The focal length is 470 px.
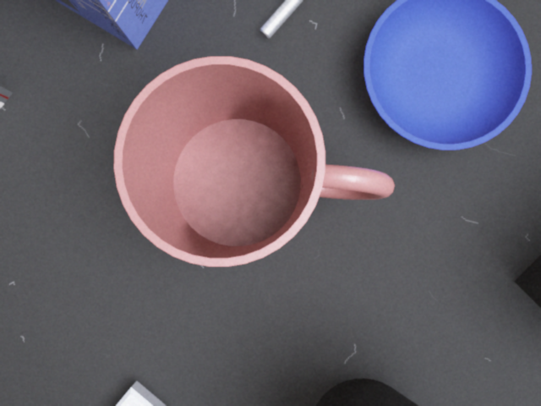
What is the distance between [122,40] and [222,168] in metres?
0.10

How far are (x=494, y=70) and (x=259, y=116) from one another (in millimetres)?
139

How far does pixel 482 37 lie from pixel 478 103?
38 millimetres

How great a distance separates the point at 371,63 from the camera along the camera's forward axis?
0.866 feet

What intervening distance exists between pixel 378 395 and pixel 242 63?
16.6 cm

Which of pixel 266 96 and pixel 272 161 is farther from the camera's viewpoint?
pixel 272 161

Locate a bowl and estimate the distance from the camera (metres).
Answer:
[447, 70], 0.277 metres

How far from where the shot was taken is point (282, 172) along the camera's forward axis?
0.28 meters

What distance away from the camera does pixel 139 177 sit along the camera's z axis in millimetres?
202

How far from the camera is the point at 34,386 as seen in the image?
27.3 centimetres

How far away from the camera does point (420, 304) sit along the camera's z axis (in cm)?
27.5

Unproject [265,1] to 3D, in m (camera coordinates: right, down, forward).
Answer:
(-0.003, -0.121, 0.283)

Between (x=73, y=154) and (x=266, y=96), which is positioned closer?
(x=266, y=96)

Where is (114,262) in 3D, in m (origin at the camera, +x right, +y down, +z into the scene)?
(-0.091, 0.035, 0.276)

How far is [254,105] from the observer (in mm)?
237

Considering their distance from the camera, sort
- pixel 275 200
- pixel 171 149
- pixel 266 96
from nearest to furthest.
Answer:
pixel 266 96
pixel 171 149
pixel 275 200

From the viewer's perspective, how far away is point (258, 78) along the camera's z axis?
0.618ft

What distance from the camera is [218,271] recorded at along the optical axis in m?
0.28
